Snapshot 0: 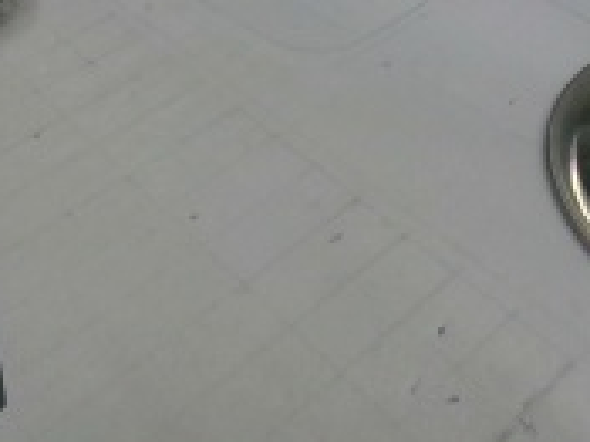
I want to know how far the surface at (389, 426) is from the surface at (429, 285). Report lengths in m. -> 0.046m
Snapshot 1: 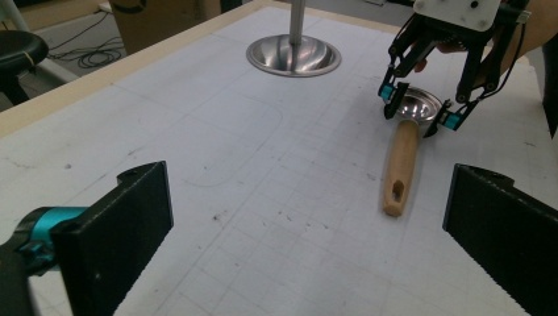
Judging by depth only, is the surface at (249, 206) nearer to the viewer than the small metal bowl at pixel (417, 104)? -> yes
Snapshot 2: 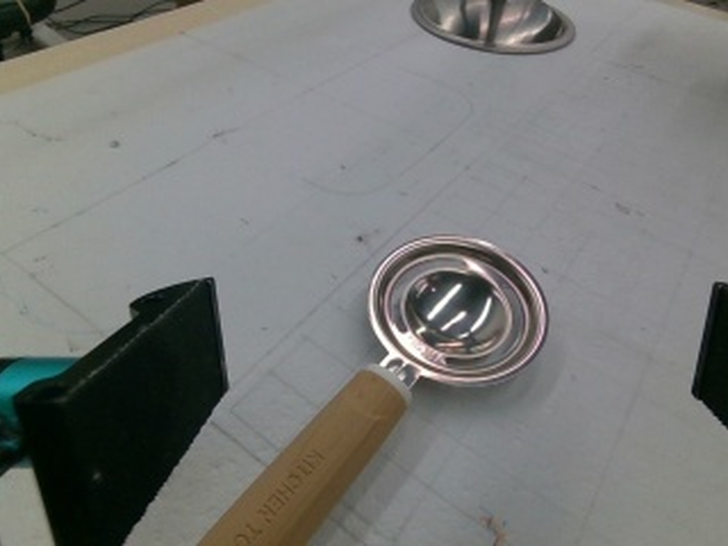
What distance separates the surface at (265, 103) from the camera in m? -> 0.323m
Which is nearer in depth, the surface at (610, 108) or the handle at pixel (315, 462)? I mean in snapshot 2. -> the handle at pixel (315, 462)
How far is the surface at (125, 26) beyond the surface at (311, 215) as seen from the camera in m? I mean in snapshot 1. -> 1.226m
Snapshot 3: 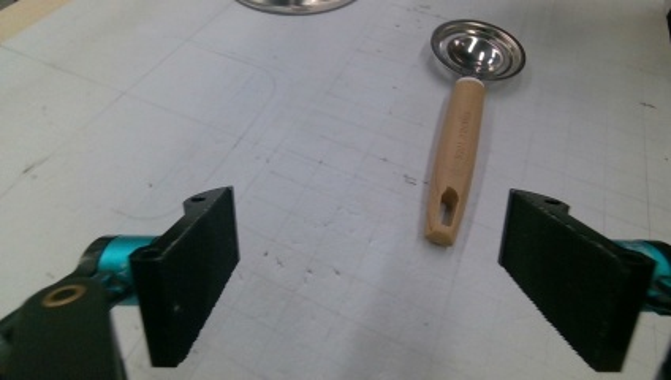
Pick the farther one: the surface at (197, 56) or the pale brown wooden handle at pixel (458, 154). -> the surface at (197, 56)
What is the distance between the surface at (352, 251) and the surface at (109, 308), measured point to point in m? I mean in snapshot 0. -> 0.073m
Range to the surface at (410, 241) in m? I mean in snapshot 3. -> 0.190m
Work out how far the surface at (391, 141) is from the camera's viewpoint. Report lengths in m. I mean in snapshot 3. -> 0.229m
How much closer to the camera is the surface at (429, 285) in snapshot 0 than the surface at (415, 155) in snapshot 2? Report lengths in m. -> 0.076m
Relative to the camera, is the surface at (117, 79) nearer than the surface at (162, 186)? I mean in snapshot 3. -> no
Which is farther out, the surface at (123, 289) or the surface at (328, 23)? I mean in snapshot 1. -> the surface at (328, 23)
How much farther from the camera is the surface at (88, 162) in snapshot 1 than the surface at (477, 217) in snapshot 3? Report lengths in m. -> 0.069m
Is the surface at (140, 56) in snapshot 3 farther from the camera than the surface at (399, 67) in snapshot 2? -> no
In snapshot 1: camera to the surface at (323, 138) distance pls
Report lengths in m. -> 0.309m
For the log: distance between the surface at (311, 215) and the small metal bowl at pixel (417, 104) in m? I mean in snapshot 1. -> 0.208m
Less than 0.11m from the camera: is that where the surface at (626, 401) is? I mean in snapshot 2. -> no
